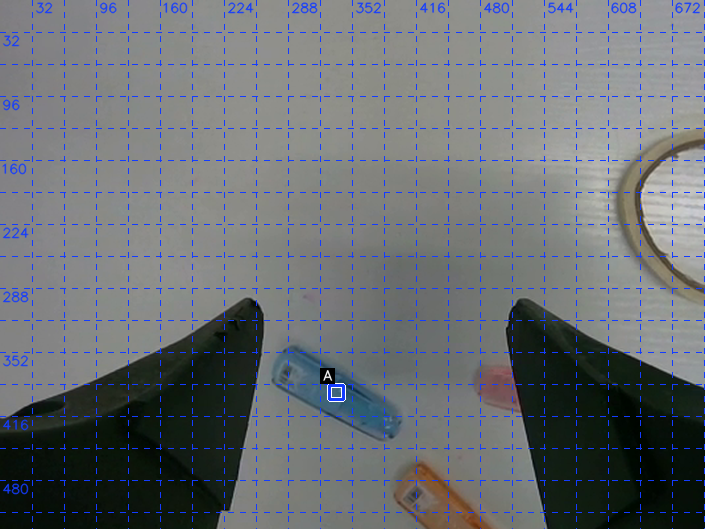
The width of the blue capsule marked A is 0.026 m.
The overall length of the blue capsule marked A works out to 0.085 m.
